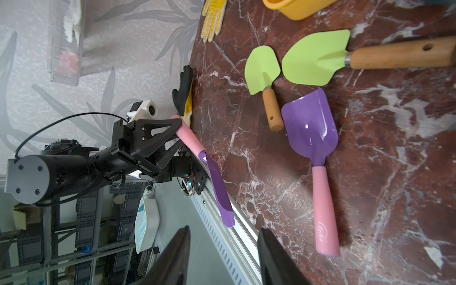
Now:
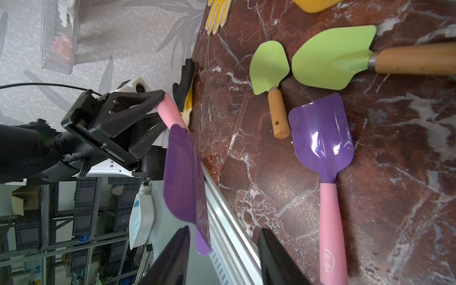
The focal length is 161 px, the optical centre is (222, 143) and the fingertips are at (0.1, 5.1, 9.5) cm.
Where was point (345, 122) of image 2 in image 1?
[329, 113]
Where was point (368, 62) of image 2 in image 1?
[345, 61]
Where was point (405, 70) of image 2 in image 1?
[373, 66]
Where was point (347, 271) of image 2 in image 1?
[338, 239]
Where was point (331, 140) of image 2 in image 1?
[319, 129]
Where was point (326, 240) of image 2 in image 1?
[319, 215]
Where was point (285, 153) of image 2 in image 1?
[281, 144]
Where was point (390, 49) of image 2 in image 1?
[361, 49]
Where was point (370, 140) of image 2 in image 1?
[351, 126]
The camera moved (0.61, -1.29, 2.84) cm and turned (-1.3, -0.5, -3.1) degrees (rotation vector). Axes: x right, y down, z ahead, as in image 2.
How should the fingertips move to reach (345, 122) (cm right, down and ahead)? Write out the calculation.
In image 1: (329, 113)
Lens distortion: small
With the camera's turn undone = (329, 113) rotated by (1.3, 0.5, 3.1) degrees = (333, 115)
Parallax in x = 333 - 345 = -12 px
Pixels from centre = 333 - 222 = 111 px
Depth = (focal length · move right - pixels from centre · move ahead) / parallax = (161 · 0.61 - 111 · 2.84) / (-12) = (98.21 - 315.24) / (-12) = -217.03 / (-12) = 18.1 cm
Right of the camera ≈ 13.8 cm
Down from the camera ≈ -2.2 cm
Offset = (right, down, depth) - fingertips = (13.8, -2.2, 18.1) - (0.1, 5.1, 9.5) = (13.7, -7.3, 8.6) cm
Between the fingers? no
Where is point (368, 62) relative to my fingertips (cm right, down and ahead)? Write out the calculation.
In image 1: (345, 61)
Lens distortion: small
With the camera's turn undone = (345, 61) rotated by (1.3, 0.5, 3.1) degrees = (353, 63)
Parallax in x = 353 - 368 = -15 px
Pixels from centre = 353 - 222 = 131 px
Depth = (focal length · move right - pixels from centre · move ahead) / parallax = (161 · 0.61 - 131 · 2.84) / (-15) = (98.21 - 372.04) / (-15) = -273.83 / (-15) = 18.3 cm
Right of the camera ≈ 16.7 cm
Down from the camera ≈ -8.6 cm
Offset = (right, down, depth) - fingertips = (16.7, -8.6, 18.3) - (0.1, 5.1, 9.5) = (16.6, -13.7, 8.8) cm
Between the fingers? no
